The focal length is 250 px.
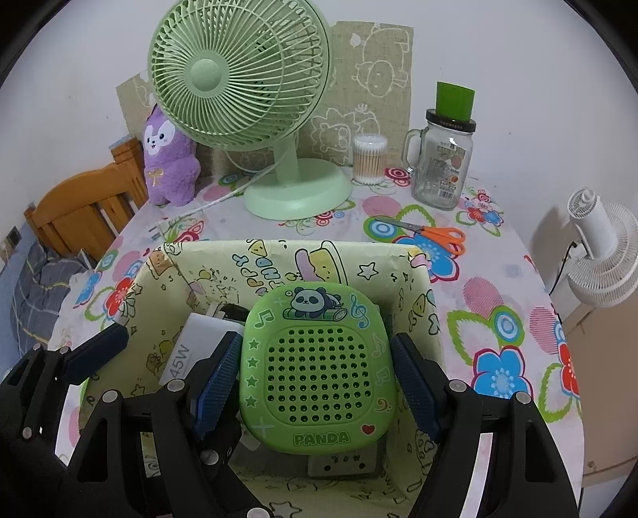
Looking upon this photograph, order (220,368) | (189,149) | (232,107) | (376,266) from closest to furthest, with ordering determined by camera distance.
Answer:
(220,368), (376,266), (232,107), (189,149)

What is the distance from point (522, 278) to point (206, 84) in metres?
0.418

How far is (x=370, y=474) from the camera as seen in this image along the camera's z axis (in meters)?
0.128

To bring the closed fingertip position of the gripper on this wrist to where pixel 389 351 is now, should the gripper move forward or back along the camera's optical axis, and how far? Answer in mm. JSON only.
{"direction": "back", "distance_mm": 18}

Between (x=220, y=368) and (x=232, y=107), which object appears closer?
(x=220, y=368)

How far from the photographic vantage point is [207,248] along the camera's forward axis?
16.0cm

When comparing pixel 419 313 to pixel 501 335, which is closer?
pixel 419 313

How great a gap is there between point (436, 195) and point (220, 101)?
0.302 meters

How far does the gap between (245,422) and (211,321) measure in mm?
74

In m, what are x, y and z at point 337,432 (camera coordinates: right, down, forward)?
(0.009, 0.067, 0.087)

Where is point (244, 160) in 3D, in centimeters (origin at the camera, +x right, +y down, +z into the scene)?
(-14.5, -22.5, 43.8)

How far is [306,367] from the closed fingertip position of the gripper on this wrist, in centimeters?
2.5

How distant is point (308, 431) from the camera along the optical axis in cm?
8.8

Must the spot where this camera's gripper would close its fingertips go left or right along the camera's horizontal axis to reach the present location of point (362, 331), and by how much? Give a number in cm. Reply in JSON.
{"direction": "right", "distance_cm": 2.1}

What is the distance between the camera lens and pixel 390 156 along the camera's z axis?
40.8 cm

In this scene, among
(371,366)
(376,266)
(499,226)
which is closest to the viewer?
(371,366)

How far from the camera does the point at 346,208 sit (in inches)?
13.41

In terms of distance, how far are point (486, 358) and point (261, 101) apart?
0.318 m

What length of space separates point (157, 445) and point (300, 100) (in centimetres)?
25.9

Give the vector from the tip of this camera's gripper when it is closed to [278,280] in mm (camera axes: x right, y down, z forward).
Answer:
(-28, -31, 44)

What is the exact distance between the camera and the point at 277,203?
33.1 cm

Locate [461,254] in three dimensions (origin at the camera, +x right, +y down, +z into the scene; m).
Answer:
(0.180, -0.024, 0.268)

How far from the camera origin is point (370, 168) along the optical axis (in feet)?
1.184

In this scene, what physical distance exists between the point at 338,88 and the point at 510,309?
16.32 inches

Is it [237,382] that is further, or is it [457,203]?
[457,203]

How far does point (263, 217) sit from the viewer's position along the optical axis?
1.117 ft

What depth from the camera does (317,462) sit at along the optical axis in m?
0.137
